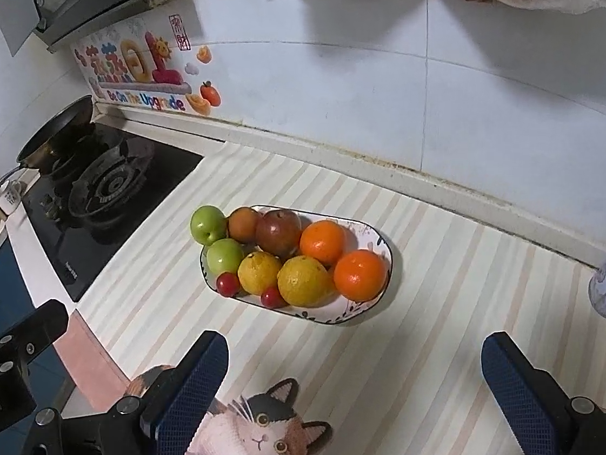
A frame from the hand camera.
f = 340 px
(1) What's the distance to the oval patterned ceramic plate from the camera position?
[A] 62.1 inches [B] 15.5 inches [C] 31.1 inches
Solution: B
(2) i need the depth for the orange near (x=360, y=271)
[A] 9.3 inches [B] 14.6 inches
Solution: B
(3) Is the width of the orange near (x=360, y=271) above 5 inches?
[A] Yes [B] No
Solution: B
